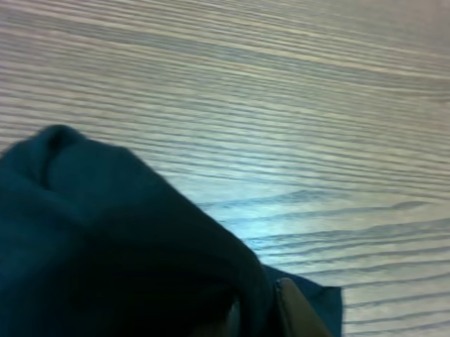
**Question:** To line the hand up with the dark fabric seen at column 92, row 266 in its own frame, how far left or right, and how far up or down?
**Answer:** Aligning the claw with the dark fabric seen at column 92, row 266 in the gripper's own frame takes 8.0 cm to the left and 3.2 cm down.

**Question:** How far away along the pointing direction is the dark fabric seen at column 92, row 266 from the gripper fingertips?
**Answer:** Measured along the approach axis, the fingertips are short of the dark fabric by 5.0 cm.

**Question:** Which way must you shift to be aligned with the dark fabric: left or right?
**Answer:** In the photo, the dark fabric is found to the left of the gripper.

